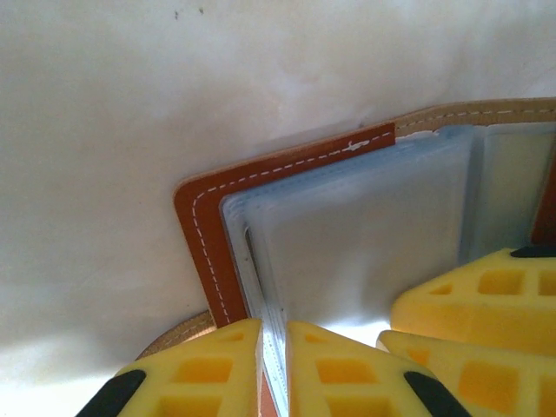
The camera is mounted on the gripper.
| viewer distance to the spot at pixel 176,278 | 0.089 meters. |
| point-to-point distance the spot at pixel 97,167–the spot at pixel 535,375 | 0.096 meters. |
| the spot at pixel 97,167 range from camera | 0.070 meters. |
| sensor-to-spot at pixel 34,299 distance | 0.079 meters. |
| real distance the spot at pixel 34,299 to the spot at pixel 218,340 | 0.044 meters. |
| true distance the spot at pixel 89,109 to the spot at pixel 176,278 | 0.045 meters. |
